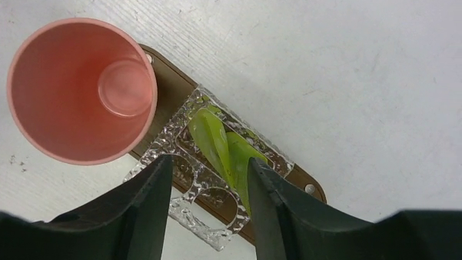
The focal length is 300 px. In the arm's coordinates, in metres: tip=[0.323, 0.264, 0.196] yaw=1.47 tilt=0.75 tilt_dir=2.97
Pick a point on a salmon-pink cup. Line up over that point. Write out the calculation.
Salmon-pink cup: pixel (83, 91)
Where the gripper would land: (204, 146)
Gap right in the picture ≈ -0.104 m
Gap up in the picture ≈ 0.033 m
Picture right, in the arm's axes = (cos(yaw), sin(yaw)) = (cos(1.47), sin(1.47)) = (0.101, 0.995)
Picture up, in the arm's axes = (-sin(yaw), cos(yaw)) = (-0.995, 0.101)
Move = gap right · picture right + gap up · picture up = -0.104 · (0.101, 0.995) + 0.033 · (-0.995, 0.101) = (-0.043, -0.100) m
Target = tip + move = (0.323, 0.264) + (-0.043, -0.100) = (0.280, 0.164) m
Distance to move = √((-0.043)² + (-0.100)²) = 0.109 m
Lined up already (within 0.02 m)? 0.109 ≥ 0.02, so no
